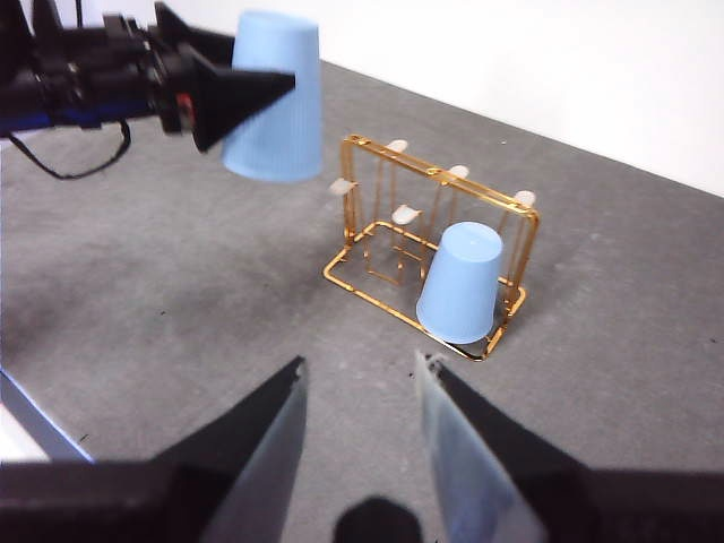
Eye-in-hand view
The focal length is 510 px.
Determine if the cup at [456, 304] is positioned left of the end effector. (Y/N) N.
After a 6.5 inches push forward along its pointing axis, is the end effector still shy of the cup at [456, 304]? (Y/N) Y.
